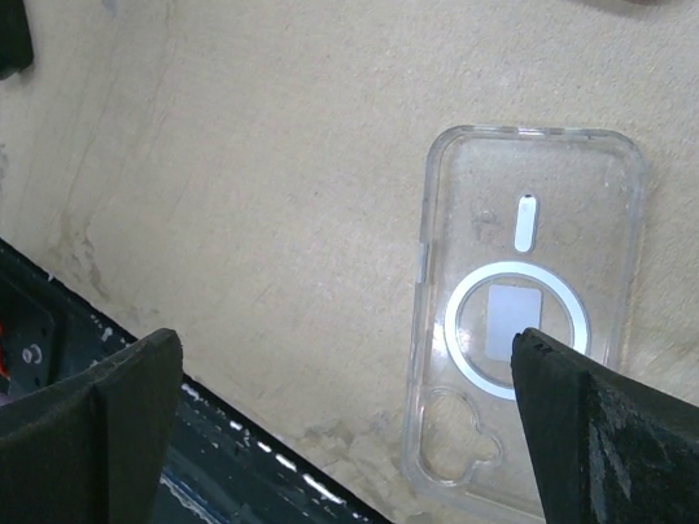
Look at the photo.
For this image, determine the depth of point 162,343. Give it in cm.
Depth: 13.4 centimeters.
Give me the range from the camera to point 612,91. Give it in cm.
Around 18.8 centimeters.
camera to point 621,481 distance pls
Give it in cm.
The camera is 8.9 centimeters from point 621,481.
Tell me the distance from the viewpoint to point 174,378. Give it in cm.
It's 14.3 centimeters away.
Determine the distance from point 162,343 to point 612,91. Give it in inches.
Roughly 6.4 inches.
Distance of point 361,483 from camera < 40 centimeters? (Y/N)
Y
